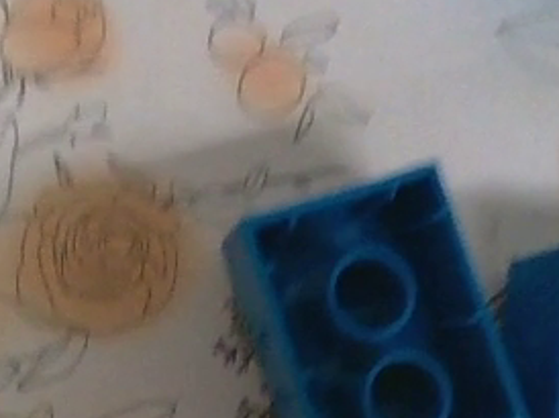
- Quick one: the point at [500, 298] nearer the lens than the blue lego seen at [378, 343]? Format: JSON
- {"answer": false}
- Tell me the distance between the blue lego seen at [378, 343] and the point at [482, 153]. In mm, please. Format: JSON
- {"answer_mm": 49}
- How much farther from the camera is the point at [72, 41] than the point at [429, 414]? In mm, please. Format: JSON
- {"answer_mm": 21}
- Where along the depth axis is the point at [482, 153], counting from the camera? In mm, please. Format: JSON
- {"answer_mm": 151}
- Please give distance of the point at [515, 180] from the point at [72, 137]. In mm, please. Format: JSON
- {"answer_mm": 80}
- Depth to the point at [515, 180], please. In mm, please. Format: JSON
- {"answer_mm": 151}
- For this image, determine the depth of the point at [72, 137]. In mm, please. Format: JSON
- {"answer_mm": 134}
